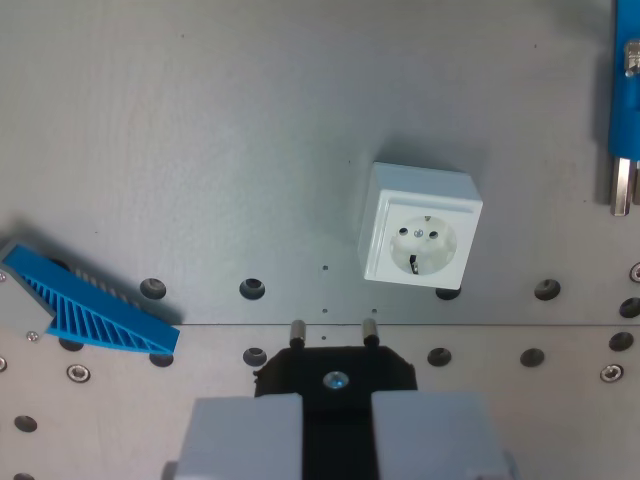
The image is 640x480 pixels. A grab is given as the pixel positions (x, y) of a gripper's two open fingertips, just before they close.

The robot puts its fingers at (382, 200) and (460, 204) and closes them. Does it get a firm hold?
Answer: No

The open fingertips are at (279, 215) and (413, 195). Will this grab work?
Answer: No

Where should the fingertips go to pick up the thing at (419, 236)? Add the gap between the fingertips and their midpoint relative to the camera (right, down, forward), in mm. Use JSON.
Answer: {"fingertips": [[350, 213], [482, 230]], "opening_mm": 87, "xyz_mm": [57, -16, 390]}

